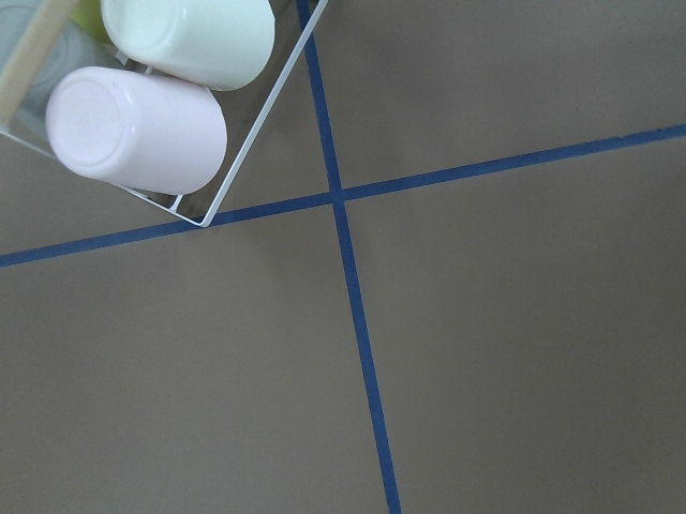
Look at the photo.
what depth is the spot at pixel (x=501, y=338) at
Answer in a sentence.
The distance between the lens and the spot at pixel (x=501, y=338) is 401 mm.
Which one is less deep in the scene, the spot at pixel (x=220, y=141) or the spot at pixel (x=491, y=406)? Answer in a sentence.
Between the spot at pixel (x=220, y=141) and the spot at pixel (x=491, y=406), the one that comes first in depth is the spot at pixel (x=220, y=141).
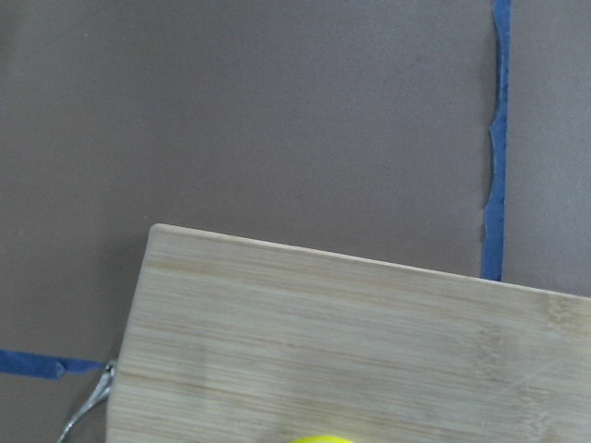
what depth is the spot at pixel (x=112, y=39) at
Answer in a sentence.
The distance between the lens and the spot at pixel (x=112, y=39) is 227 mm.
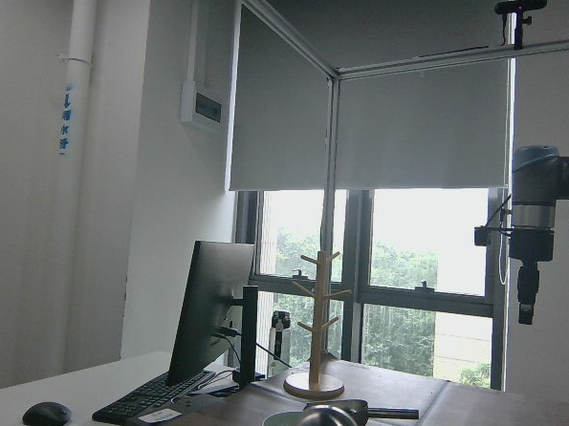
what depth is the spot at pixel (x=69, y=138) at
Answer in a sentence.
The distance between the lens and the spot at pixel (x=69, y=138) is 2333 mm.
